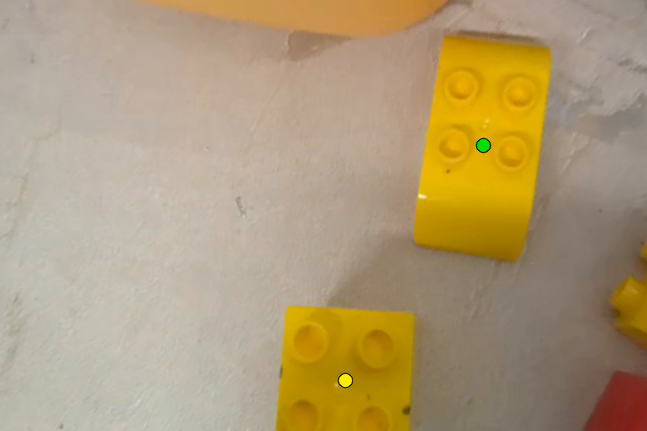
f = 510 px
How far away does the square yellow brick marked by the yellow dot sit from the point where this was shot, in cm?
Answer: 12.2cm.
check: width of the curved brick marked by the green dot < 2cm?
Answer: No.
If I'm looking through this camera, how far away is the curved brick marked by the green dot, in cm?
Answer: 14.4cm.
